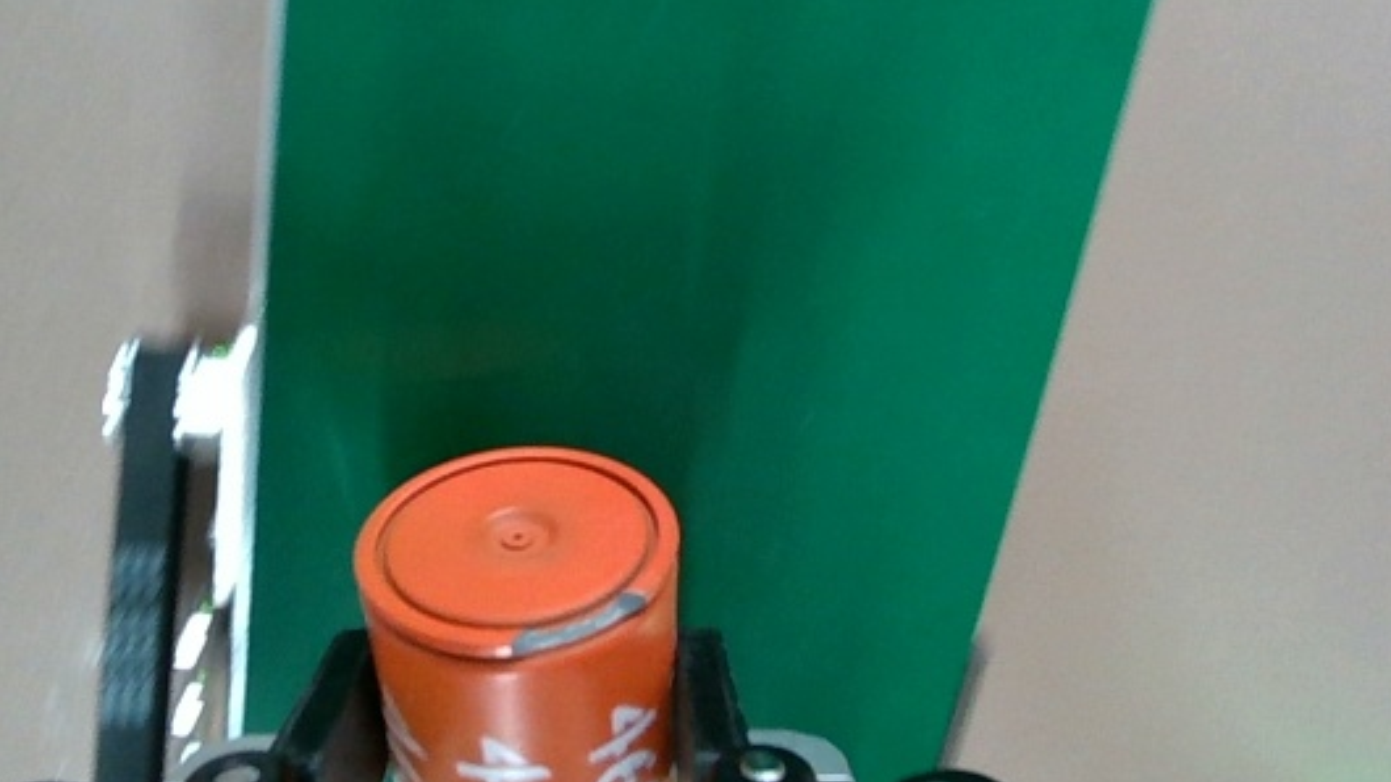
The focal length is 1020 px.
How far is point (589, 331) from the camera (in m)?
0.176
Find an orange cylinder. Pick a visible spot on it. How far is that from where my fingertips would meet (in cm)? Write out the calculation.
Where the fingertips would meet: at (529, 684), depth ≈ 16.4 cm
Orange cylinder: at (518, 570), depth ≈ 13.0 cm
Forward = object depth − fingertip depth = 13.0 − 16.4 = -3.4 cm
Right of the fingertips ≈ 0.1 cm
Down from the fingertips ≈ -2.8 cm
Total distance = √(forward² + right² + down²) = √((-3.4)² + 0.1² + (-2.8)²) = 4.4 cm
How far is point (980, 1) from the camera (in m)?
0.172
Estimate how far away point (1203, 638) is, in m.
0.328
